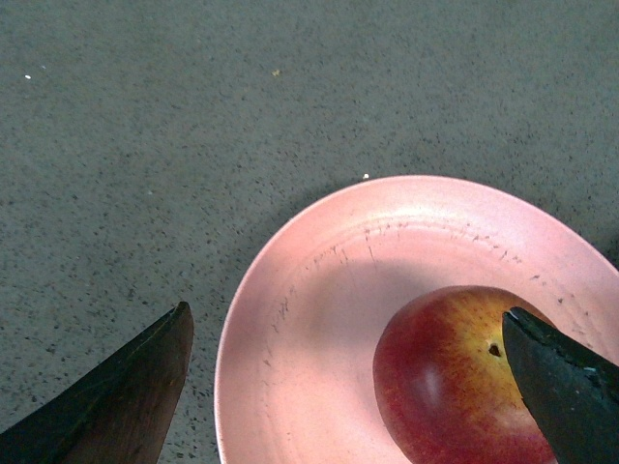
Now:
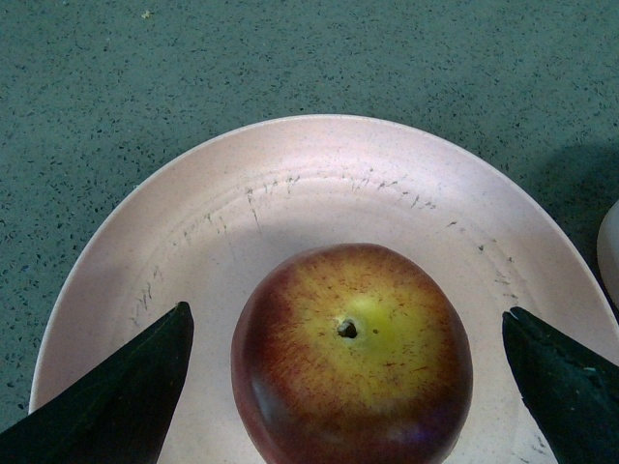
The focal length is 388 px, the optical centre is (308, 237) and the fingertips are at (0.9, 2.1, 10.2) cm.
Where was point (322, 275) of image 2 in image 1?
[473, 307]
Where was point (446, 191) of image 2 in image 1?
[532, 249]
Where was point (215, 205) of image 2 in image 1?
[339, 240]
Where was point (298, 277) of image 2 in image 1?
[455, 307]
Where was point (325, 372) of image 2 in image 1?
[485, 378]
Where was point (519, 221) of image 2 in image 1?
[597, 282]
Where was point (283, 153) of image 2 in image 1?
[398, 203]
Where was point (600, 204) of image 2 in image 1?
out of view
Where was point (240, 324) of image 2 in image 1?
[393, 338]
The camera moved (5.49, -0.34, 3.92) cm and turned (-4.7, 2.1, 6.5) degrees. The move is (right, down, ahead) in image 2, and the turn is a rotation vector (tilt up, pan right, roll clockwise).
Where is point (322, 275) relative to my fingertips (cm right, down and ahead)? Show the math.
In image 1: (473, 307)
Lens distortion: small
With the camera's turn undone = (473, 307) rotated by (4.7, -2.1, -6.5) degrees = (460, 256)
Parallax in x = 460 − 322 = 138 px
Pixels from centre = 460 − 308 = 152 px
Depth = (focal length × move right − pixels from centre × move ahead) ÷ parallax = (388 × 5.49 − 152 × 3.92) ÷ 138 = (2130.12 − 595.84) ÷ 138 = 1534.28 ÷ 138 = 11.1 cm
Right of the camera = (x − centre x) × depth ÷ focal length = (322 − 308) × 11.1 ÷ 388 = 0.4 cm
Down from the camera = (y − centre y) × depth ÷ focal length = (275 − 237) × 11.1 ÷ 388 = 1.1 cm
From the fingertips = (right, down, depth) − fingertips = (0.4, 1.1, 11.1) − (0.9, 2.1, 10.2) = (-0.5, -1.0, 0.9) cm
Between the fingers? maybe
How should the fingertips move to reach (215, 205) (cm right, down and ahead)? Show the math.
In image 1: (339, 240)
Lens distortion: small
With the camera's turn undone = (339, 240) rotated by (4.7, -2.1, -6.5) degrees = (323, 205)
Parallax in x = 323 − 215 = 108 px
Pixels from centre = 323 − 308 = 15 px
Depth = (focal length × move right − pixels from centre × move ahead) ÷ parallax = (388 × 5.49 − 15 × 3.92) ÷ 108 = (2130.12 − 58.8) ÷ 108 = 2071.32 ÷ 108 = 19.2 cm
Right of the camera = (x − centre x) × depth ÷ focal length = (215 − 308) × 19.2 ÷ 388 = -4.6 cm
Down from the camera = (y − centre y) × depth ÷ focal length = (205 − 237) × 19.2 ÷ 388 = -1.6 cm
From the fingertips = (right, down, depth) − fingertips = (-4.6, -1.6, 19.2) − (0.9, 2.1, 10.2) = (-5.5, -3.7, 9.0) cm
Between the fingers? no
